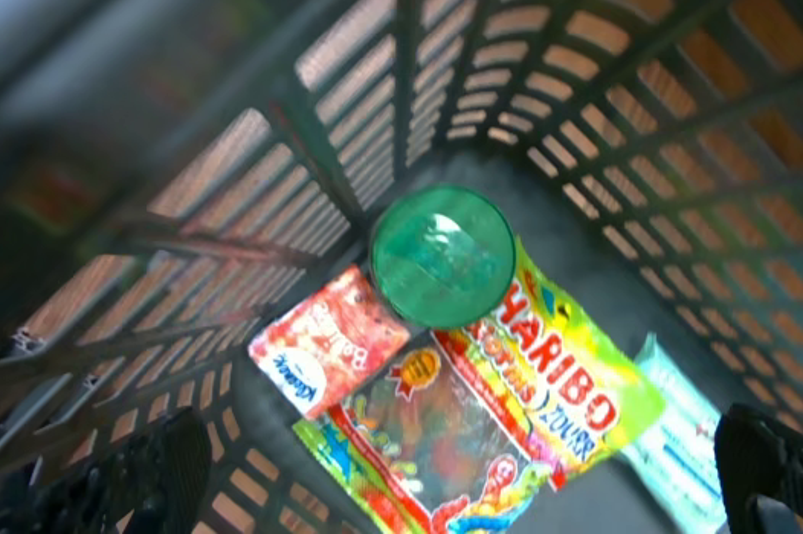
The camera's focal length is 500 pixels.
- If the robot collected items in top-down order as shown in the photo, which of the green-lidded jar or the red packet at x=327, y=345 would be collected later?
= the red packet
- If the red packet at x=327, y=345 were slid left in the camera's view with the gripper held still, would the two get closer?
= no
